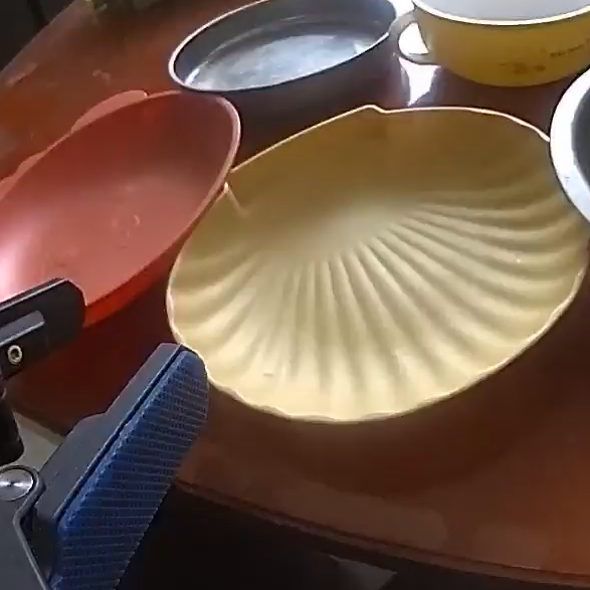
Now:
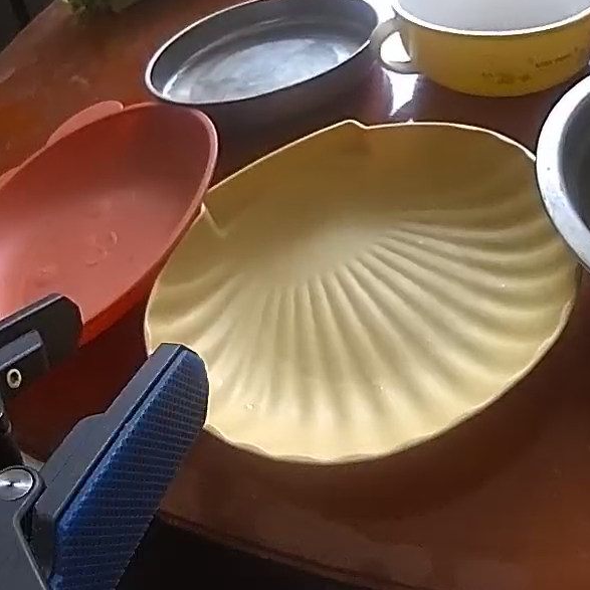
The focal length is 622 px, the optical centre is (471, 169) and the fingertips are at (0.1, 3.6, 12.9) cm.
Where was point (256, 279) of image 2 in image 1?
[277, 256]
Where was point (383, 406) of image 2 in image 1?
[399, 373]
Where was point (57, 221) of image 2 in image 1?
[80, 204]
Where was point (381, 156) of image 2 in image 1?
[399, 140]
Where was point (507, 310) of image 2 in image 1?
[520, 282]
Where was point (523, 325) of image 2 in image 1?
[536, 295]
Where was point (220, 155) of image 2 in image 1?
[242, 138]
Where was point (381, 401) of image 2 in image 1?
[398, 368]
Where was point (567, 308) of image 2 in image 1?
[579, 278]
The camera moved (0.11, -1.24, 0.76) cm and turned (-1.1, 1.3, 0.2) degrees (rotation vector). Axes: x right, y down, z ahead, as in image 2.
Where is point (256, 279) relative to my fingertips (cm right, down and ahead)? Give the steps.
In image 1: (277, 256)
Lens distortion: too large to triangulate
Depth ≈ 22.6 cm
Right of the camera ≈ -8.2 cm
Down from the camera ≈ 4.3 cm
Offset = (right, down, depth) - fingertips = (-8.2, 4.3, 22.6) - (0.1, 3.6, 12.9) = (-8.3, 0.7, 9.7) cm
Between the fingers? no
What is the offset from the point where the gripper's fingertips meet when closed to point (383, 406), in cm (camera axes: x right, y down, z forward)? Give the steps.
In image 1: (399, 373)
Lens distortion: too large to triangulate
Depth ≈ 18.0 cm
Right of the camera ≈ -2.7 cm
Down from the camera ≈ 7.3 cm
Offset = (right, down, depth) - fingertips = (-2.7, 7.3, 18.0) - (0.1, 3.6, 12.9) = (-2.8, 3.7, 5.1) cm
Between the fingers? no
